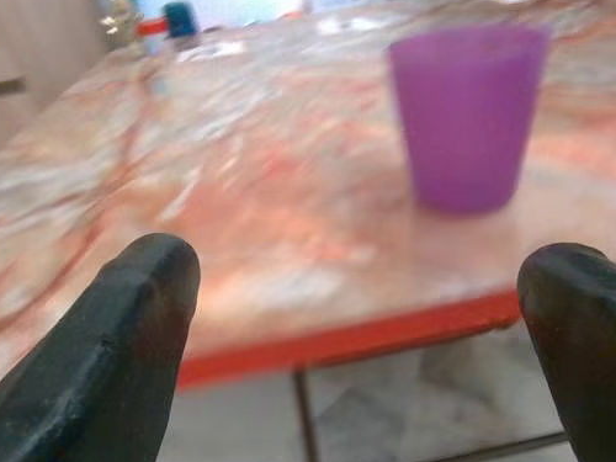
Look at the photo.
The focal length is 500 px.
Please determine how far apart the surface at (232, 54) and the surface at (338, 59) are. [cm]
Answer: 20.5 cm
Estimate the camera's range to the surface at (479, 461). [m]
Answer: 0.743 m
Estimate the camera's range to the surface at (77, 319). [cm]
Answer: 6.9 cm
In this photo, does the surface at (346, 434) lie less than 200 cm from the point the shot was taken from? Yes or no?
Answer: Yes
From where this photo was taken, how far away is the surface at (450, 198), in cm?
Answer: 24.7 cm
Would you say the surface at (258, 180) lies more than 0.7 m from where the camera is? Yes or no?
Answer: No
